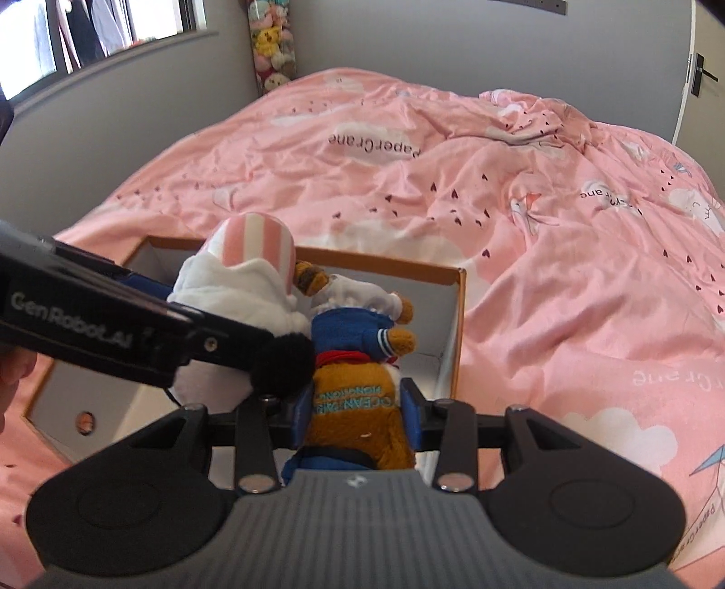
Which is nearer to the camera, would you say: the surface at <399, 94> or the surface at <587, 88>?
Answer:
surface at <399, 94>
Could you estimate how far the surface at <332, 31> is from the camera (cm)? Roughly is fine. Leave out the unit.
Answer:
157
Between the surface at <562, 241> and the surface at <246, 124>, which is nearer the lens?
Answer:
surface at <562, 241>
